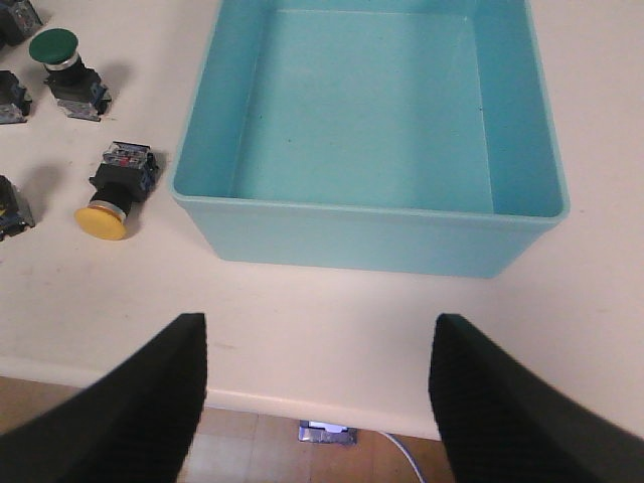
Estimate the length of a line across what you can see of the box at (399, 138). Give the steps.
Actual size: about 23.3 cm
Edge pixels: (184, 138), (553, 138)
Apparent size = 553 - 184 = 369 px
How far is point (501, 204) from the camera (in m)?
0.384
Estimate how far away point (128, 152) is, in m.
0.405
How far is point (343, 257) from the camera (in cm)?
36.1
